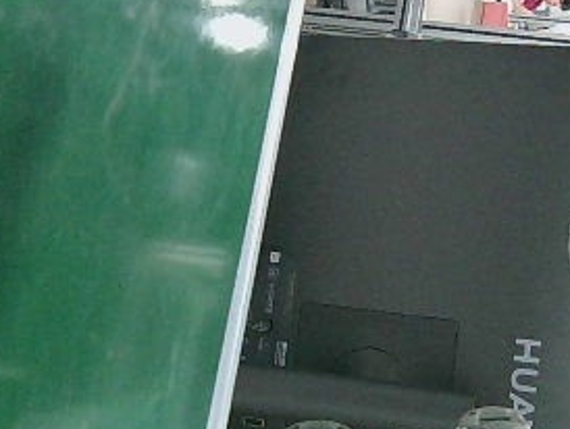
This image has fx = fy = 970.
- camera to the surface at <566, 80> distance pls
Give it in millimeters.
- 680 millimeters
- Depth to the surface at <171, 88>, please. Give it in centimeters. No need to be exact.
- 22 centimeters
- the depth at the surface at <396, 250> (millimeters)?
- 706 millimeters
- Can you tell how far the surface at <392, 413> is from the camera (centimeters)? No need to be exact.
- 61 centimeters
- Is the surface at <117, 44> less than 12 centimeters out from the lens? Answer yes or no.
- No
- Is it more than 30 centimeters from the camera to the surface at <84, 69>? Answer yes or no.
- No
